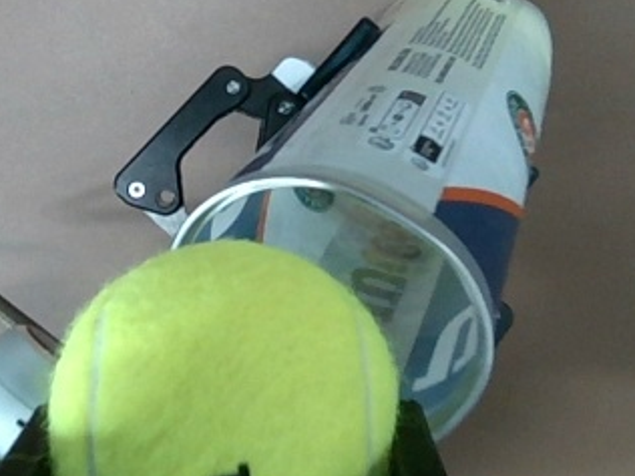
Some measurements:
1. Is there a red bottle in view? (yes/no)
No
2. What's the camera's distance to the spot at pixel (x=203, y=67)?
The spot at pixel (x=203, y=67) sits 40.6 centimeters from the camera.
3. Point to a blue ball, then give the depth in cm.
I don't see a blue ball.
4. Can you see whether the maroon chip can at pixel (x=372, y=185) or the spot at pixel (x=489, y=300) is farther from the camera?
I can't answer that: there isn't a maroon chip can in the photo.
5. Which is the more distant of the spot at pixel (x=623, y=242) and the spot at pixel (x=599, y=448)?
Comparing how far the spot at pixel (x=623, y=242) and the spot at pixel (x=599, y=448) are from the camera, the farther is the spot at pixel (x=599, y=448).
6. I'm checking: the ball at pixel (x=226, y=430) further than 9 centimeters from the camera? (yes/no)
Yes
